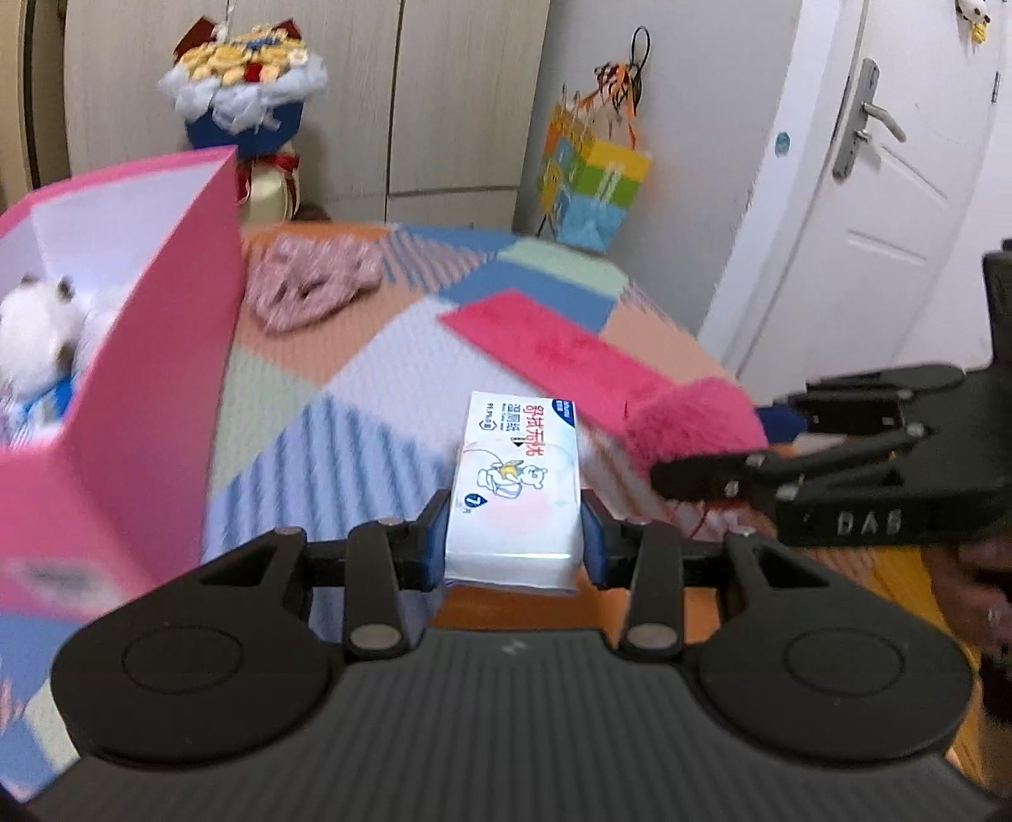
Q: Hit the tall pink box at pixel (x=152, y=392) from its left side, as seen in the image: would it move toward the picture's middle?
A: yes
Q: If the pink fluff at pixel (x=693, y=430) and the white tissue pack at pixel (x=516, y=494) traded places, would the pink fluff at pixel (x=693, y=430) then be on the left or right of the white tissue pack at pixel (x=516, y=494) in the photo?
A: left
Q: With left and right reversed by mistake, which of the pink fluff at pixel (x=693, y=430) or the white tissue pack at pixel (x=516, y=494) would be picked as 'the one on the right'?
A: the white tissue pack
